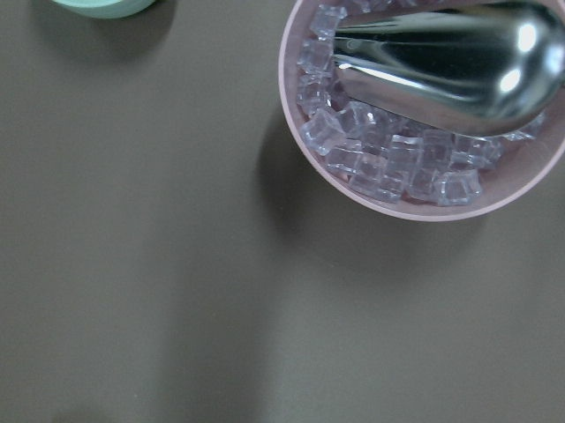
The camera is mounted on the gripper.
the surface at <94, 314> depth from viewpoint (inches): 14
the surface at <268, 376> depth from viewpoint (inches): 14
the surface at <443, 121> depth from viewpoint (inches): 11
the surface at <353, 83> depth from viewpoint (inches): 11
the surface at <243, 339> depth from viewpoint (inches): 14
the surface at <302, 162> depth from viewpoint (inches): 14
